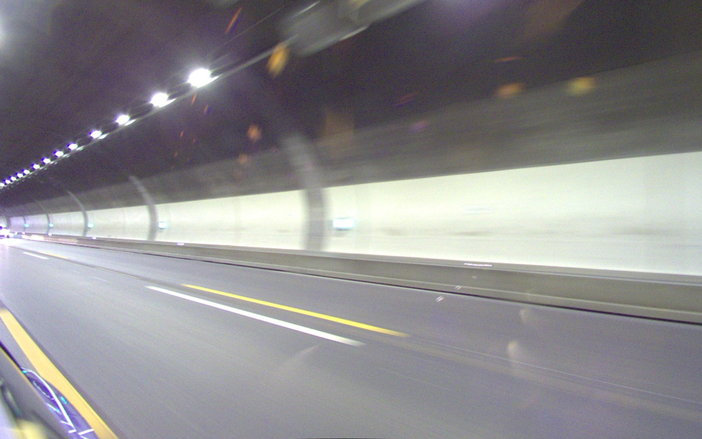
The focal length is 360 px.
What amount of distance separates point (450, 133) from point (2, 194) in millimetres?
87432

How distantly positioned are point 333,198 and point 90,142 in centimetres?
2272

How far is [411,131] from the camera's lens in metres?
13.4

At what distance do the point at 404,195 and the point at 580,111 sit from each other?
251 inches

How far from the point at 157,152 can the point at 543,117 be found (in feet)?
78.1

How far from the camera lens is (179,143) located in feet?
74.8

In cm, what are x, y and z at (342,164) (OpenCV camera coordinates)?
(-16, -232, 1625)

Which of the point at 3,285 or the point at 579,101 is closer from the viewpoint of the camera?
the point at 3,285

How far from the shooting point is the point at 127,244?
1772 cm

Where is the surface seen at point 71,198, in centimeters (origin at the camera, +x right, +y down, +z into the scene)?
(-3459, -244, 4599)

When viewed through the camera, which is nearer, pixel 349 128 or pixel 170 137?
pixel 349 128

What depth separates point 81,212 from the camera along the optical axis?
45495 millimetres

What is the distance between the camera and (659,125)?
916 centimetres

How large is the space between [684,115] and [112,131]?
96.6ft

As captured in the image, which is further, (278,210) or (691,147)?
(278,210)

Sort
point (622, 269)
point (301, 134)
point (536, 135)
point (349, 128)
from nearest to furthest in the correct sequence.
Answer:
1. point (622, 269)
2. point (536, 135)
3. point (349, 128)
4. point (301, 134)

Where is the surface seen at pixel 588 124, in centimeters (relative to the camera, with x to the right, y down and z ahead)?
(671, -251, 1006)

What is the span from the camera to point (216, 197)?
24.1 m

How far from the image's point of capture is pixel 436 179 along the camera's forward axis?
1351 cm

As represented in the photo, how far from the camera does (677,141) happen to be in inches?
357

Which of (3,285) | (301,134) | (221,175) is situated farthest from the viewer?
(221,175)

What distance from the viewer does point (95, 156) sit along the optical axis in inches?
1228

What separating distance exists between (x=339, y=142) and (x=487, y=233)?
7069 mm
